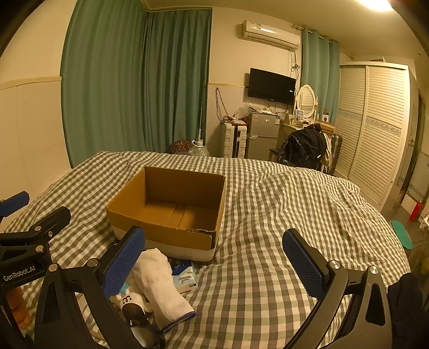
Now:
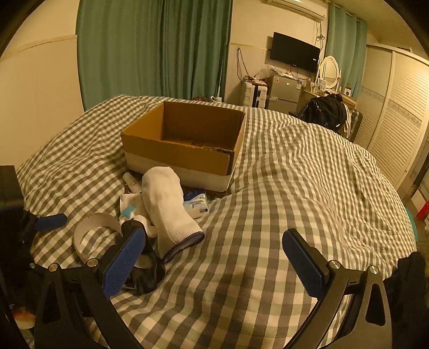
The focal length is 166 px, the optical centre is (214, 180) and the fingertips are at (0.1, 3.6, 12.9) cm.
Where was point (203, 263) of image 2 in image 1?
[197, 337]
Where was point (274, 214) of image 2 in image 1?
[256, 292]
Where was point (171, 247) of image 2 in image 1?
[168, 324]
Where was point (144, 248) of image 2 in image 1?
[143, 321]
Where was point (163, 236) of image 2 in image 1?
[159, 314]
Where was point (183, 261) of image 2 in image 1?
[180, 334]
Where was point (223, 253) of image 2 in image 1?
[214, 330]
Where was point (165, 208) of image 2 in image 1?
[157, 290]
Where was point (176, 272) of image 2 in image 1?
[176, 344]
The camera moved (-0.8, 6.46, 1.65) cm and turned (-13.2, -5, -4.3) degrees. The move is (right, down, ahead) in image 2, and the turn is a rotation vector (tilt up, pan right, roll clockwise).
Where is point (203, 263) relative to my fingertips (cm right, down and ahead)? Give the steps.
Same point in image 1: (197, 337)
Lens distortion: too large to triangulate
Estimated depth ≈ 14.9 cm
Right of the camera ≈ -1.1 cm
Down from the camera ≈ 8.2 cm
From the fingertips = (right, down, depth) − fingertips = (-1.1, 8.2, 14.9) − (0.1, 3.6, 12.9) = (-1.2, 4.6, 2.0) cm
If I closed now, would that point be between the fingertips? no
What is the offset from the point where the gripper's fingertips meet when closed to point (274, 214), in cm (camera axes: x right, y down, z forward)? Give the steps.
Same point in image 1: (256, 292)
Lens distortion: too large to triangulate
Estimated depth ≈ 17.5 cm
Right of the camera ≈ 6.7 cm
Down from the camera ≈ 3.8 cm
From the fingertips = (right, down, depth) − fingertips = (6.7, 3.8, 17.5) − (0.1, 3.6, 12.9) = (6.6, 0.2, 4.6) cm
If I closed now, would that point be between the fingertips? no
